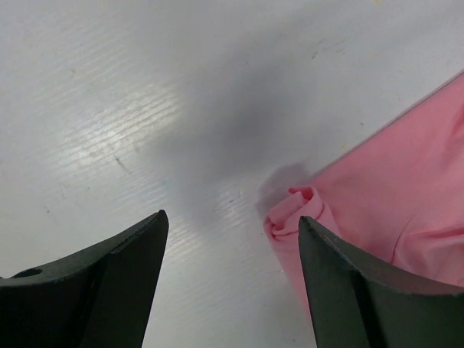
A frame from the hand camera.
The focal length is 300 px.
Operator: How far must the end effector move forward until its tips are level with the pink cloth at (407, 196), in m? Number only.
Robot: 0.077
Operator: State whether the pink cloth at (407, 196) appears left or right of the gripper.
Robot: right
